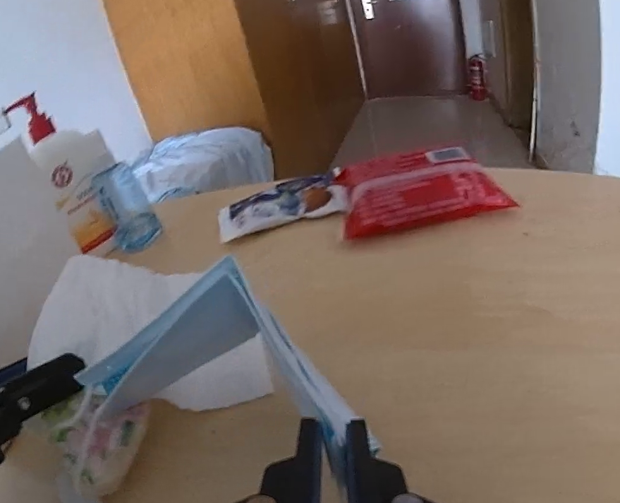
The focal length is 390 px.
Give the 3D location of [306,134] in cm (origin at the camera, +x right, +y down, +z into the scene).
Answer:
(-2.5, -61.7, 197.1)

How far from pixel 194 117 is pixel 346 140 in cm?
140.7

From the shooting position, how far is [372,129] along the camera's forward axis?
9.359ft

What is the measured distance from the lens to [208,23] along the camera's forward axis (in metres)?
1.307

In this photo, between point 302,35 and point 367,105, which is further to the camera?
point 367,105

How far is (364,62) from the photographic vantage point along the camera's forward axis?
3514mm

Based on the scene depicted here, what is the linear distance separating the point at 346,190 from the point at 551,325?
0.201 m

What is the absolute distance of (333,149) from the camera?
2.448 meters

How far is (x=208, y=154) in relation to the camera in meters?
1.386

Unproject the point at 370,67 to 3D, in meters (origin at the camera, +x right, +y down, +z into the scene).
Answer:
(0.562, -1.868, 3.525)

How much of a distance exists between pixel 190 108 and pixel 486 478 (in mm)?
1709

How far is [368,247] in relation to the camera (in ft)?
0.868

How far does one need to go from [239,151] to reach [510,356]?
1380mm

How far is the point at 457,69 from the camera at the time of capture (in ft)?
10.843

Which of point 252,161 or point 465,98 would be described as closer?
point 252,161

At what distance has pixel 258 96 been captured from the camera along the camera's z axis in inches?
58.00

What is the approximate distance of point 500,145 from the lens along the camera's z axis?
223.9cm

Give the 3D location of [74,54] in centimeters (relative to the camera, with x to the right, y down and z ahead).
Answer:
(-92.5, -83.9, 118.8)

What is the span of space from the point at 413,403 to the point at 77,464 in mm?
155

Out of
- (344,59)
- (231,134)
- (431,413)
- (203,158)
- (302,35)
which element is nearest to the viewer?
(431,413)

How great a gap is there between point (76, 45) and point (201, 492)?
168.5 centimetres

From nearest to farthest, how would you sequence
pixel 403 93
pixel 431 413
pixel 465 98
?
pixel 431 413, pixel 465 98, pixel 403 93

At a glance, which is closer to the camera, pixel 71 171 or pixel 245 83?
pixel 71 171
